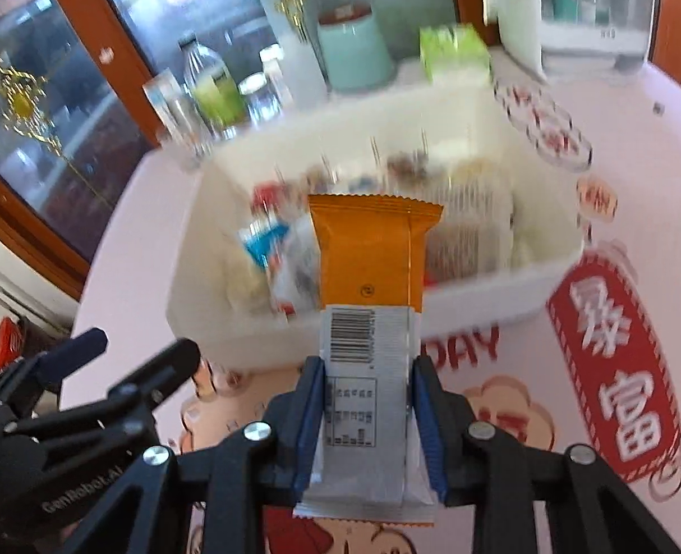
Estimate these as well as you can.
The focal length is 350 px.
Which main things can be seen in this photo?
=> Gripper, wrapped packet, white bin of packets, bottle, table
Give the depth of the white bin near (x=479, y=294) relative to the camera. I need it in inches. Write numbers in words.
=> eight inches
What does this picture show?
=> A black and blue gripper holds an orange and silver packet in front of a white bin of assorted packets on a pale table with red decorations.
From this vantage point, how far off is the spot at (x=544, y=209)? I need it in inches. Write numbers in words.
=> nine inches
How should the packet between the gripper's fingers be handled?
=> Grip it gently by its sides, without crushing it
